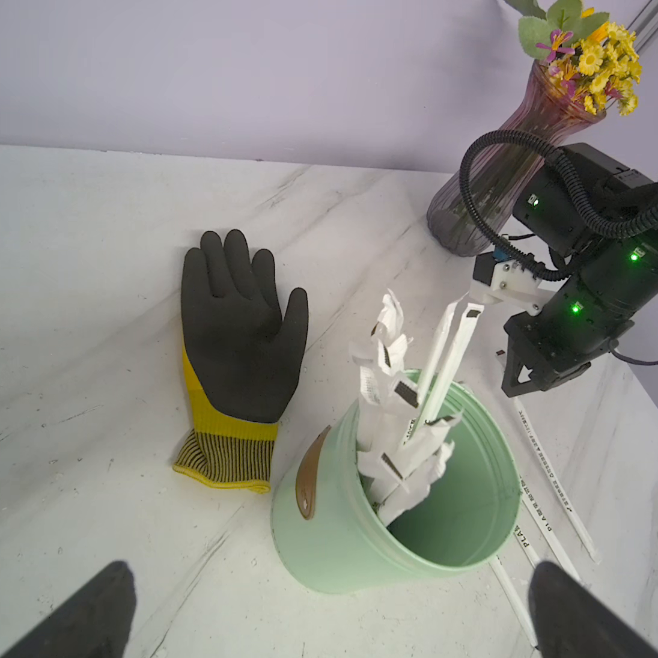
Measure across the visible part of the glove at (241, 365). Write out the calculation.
Real size ≈ 22.1 cm
Endpoints: (236, 487), (246, 246)
Apparent size = √((246 − 236)² + (487 − 246)²) = 241 px
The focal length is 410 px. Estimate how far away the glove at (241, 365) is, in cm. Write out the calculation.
Distance from the camera = focal length × real size ÷ apparent size = 410 × 22.1 ÷ 241 = 37.6 cm
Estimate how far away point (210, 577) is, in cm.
28.7
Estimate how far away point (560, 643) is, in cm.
8.5
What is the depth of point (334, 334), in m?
0.432
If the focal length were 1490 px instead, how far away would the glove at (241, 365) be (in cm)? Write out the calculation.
Distance from the camera = focal length × real size ÷ apparent size = 1490 × 22.1 ÷ 241 = 136.6 cm
